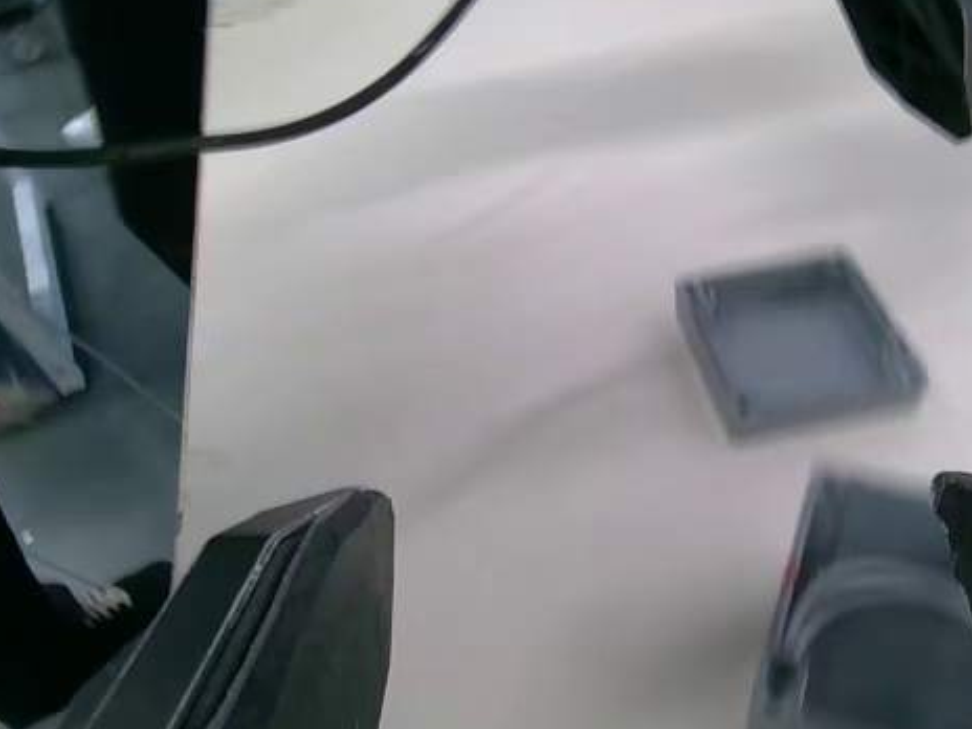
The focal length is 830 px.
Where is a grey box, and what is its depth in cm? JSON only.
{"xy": [794, 342], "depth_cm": 30.0}
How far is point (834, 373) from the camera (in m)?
0.29
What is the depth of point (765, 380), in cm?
28.9
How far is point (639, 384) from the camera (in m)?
0.30
